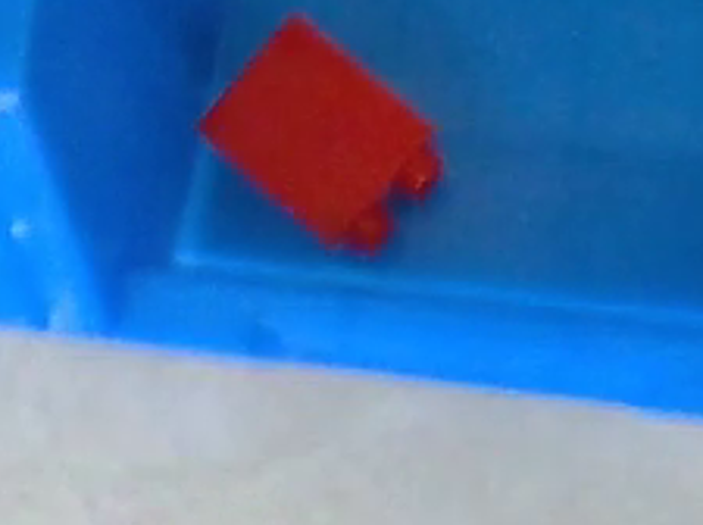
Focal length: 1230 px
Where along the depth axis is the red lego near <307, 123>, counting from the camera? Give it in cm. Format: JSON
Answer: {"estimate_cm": 25.1}
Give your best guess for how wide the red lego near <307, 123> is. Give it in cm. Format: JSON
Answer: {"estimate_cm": 4.1}
